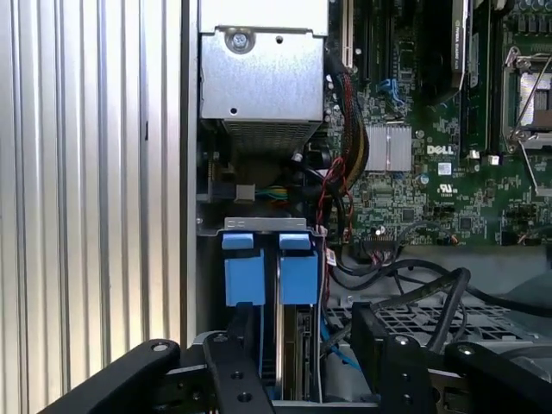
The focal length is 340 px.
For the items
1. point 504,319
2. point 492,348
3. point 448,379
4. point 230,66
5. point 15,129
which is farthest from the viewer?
point 15,129

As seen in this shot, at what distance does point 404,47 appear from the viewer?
0.319 meters

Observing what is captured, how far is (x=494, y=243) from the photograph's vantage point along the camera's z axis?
13.12 inches

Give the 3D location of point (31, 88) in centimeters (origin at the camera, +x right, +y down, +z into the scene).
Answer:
(-23.4, -11.8, 32.3)

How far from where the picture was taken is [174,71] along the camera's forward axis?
33.7cm

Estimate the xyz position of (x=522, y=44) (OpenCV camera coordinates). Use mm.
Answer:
(237, -160, 324)

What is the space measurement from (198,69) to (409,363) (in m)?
0.158

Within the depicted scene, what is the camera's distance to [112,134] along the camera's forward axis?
33.2 centimetres

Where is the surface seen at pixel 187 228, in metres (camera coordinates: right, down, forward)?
(-0.044, 0.009, 0.170)

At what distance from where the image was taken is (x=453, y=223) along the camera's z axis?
1.079 feet

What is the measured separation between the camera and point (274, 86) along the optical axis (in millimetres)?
173

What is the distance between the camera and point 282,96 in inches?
6.84

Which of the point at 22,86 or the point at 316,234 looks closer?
the point at 316,234

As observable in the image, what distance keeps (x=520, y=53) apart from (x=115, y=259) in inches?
17.31

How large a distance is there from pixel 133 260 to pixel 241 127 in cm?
21.4

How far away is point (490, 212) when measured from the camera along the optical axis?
33.1cm

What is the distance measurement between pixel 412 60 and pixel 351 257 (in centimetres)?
19.5

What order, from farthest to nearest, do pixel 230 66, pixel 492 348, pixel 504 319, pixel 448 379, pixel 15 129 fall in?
1. pixel 15 129
2. pixel 504 319
3. pixel 492 348
4. pixel 230 66
5. pixel 448 379

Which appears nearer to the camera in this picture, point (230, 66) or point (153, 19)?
point (230, 66)

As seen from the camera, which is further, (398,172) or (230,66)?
(398,172)

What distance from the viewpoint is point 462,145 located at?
0.322 metres

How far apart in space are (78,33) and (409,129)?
1.078 ft

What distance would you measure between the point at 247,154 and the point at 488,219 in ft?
0.797
